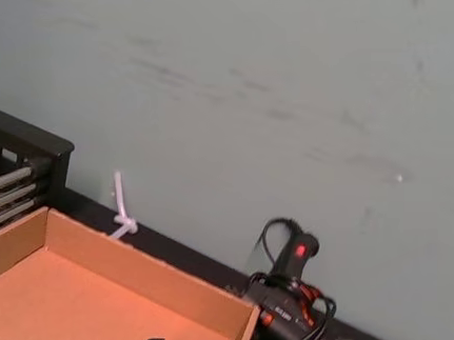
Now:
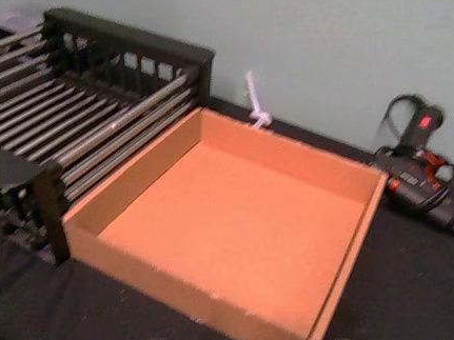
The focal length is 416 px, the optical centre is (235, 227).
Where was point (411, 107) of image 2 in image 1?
[286, 232]
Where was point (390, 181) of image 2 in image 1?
[263, 315]
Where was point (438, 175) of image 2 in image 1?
[314, 306]
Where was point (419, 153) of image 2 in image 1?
[294, 284]
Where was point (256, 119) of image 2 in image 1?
[120, 224]
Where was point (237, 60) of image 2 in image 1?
[105, 157]
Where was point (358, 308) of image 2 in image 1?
out of view
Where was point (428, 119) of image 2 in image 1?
[303, 247]
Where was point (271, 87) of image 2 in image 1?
[141, 191]
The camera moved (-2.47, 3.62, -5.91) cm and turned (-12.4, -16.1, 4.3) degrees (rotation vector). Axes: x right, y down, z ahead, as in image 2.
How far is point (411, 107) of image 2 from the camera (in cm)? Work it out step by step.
Same point in image 1: (286, 232)
Lens distortion: small
Without the rotation = (286, 232) rotated by (12.4, 16.1, -4.3) degrees = (412, 128)
Shift in y = 128 - 107 = 21 px
Pixels from centre = 128 - 227 = -99 px
Depth = (focal length × move down - pixels from centre × move ahead) / shift = (416 × 3.62 - (-99) × (-5.91)) / 21 = (1505.92 - 585.09) / 21 = 920.83 / 21 = 43.8 cm
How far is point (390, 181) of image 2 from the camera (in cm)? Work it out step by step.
Same point in image 1: (263, 315)
Lens distortion: small
Without the rotation = (263, 315) rotated by (12.4, 16.1, -4.3) degrees = (388, 219)
Shift in y = 219 - 181 = 38 px
Pixels from centre = 219 - 227 = -8 px
Depth = (focal length × move down - pixels from centre × move ahead) / shift = (416 × 3.62 - (-8) × (-5.91)) / 38 = (1505.92 - 47.28) / 38 = 1458.64 / 38 = 38.4 cm
